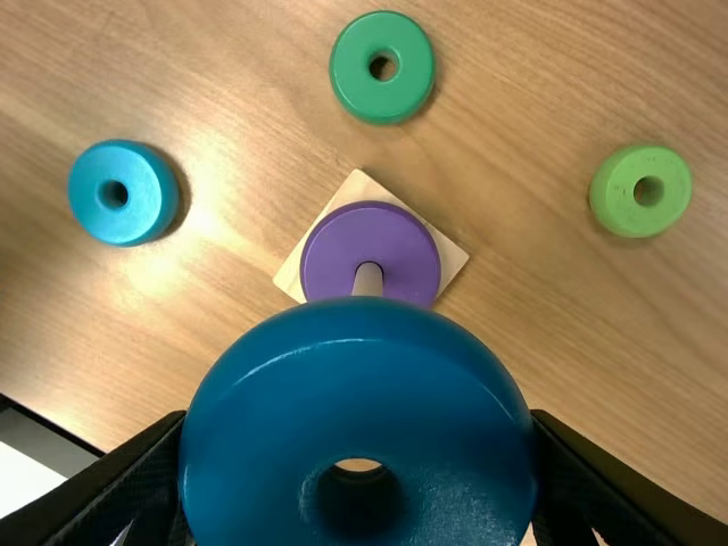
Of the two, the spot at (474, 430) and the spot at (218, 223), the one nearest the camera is the spot at (474, 430).
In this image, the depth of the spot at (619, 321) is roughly 0.28 m.
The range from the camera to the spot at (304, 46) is 0.25 m.
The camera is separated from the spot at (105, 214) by 0.26 m.
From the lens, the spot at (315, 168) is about 0.27 m away.
